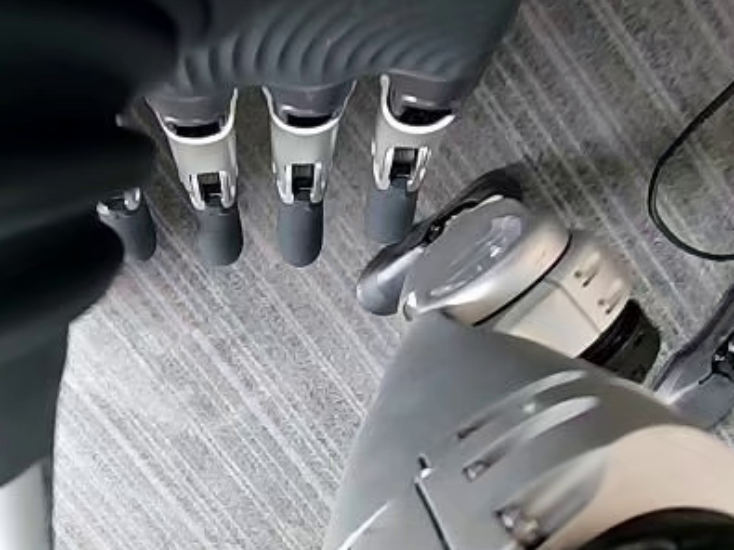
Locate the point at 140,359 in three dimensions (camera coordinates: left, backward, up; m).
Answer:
(0.276, -0.677, -0.103)

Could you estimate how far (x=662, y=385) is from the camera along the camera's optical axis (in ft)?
2.136

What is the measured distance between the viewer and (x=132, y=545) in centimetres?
76.8

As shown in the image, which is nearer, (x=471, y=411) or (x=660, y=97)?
(x=471, y=411)

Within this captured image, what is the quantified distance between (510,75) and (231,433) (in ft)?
1.607

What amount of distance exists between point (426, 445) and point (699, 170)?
0.534m

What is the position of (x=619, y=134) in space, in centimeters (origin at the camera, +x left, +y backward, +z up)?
(-22.9, -60.6, 12.8)

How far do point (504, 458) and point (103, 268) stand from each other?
11.6 cm

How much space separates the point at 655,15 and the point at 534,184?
0.544 ft

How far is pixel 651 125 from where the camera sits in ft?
1.977

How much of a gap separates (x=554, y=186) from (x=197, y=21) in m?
0.589

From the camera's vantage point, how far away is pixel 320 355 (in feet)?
2.132

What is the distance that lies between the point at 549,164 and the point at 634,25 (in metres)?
0.131

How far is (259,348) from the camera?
2.148 ft

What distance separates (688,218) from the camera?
2.043 ft

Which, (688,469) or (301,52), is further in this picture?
(688,469)

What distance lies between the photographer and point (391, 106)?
0.159 metres

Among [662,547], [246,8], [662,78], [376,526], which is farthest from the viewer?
[662,78]

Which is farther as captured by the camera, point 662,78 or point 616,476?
point 662,78

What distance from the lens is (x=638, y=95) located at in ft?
1.955

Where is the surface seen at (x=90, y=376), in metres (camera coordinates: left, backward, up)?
(0.351, -0.695, -0.129)

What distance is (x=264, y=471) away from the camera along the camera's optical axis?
698 mm

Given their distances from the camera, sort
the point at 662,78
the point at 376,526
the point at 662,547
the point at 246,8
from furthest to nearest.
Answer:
the point at 662,78 → the point at 376,526 → the point at 662,547 → the point at 246,8
